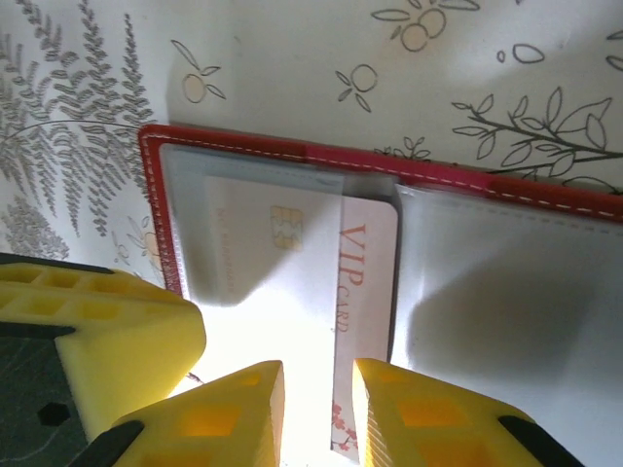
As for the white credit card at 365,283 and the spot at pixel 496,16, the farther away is the white credit card at 365,283.
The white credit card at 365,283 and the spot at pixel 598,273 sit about 0.047 metres from each other.
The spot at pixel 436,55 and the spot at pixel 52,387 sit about 0.107 metres from each other.
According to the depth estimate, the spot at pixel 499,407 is 0.066 metres from the camera.
